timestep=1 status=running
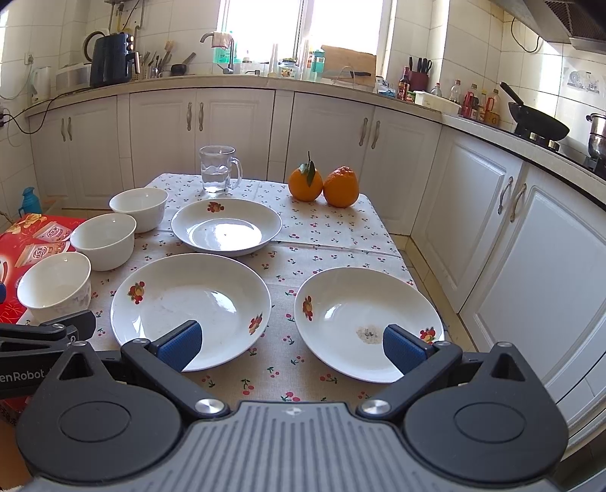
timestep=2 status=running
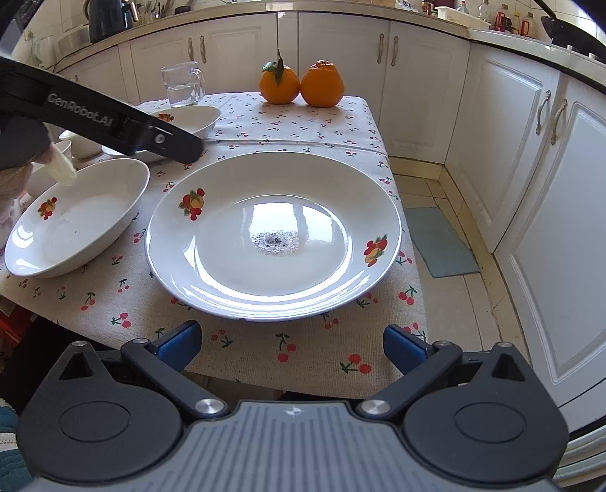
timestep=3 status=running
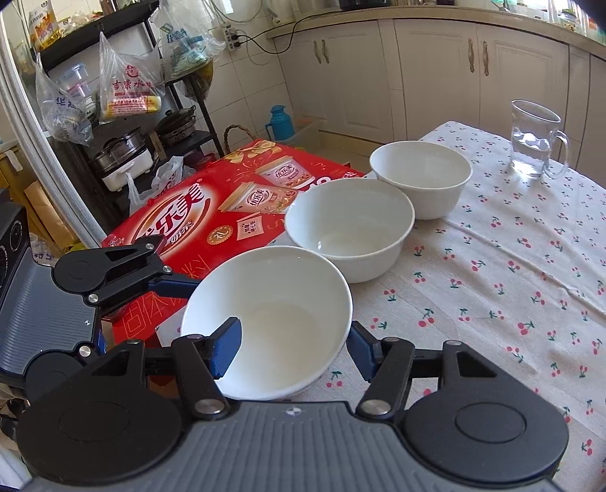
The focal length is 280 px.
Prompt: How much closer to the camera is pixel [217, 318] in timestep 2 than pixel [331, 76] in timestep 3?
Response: 44.0 inches

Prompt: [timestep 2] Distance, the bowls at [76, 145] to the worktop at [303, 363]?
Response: about 18.0 inches

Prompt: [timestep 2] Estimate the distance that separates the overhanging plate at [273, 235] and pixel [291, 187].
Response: about 2.3 inches

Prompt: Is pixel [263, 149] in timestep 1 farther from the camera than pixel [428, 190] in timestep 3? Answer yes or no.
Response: yes

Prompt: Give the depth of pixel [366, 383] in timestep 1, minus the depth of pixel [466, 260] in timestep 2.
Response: -26.3 inches

